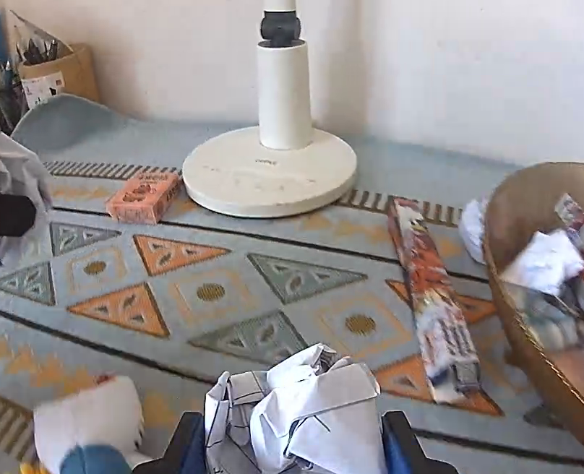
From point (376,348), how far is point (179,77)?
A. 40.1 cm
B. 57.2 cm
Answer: A. 40.1 cm
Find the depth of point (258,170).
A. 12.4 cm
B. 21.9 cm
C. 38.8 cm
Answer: C. 38.8 cm
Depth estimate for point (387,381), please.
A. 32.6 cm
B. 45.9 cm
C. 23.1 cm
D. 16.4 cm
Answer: C. 23.1 cm
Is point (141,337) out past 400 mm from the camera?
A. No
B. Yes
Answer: A. No
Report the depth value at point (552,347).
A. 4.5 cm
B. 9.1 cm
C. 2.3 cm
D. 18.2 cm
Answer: D. 18.2 cm
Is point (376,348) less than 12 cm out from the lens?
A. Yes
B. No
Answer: B. No
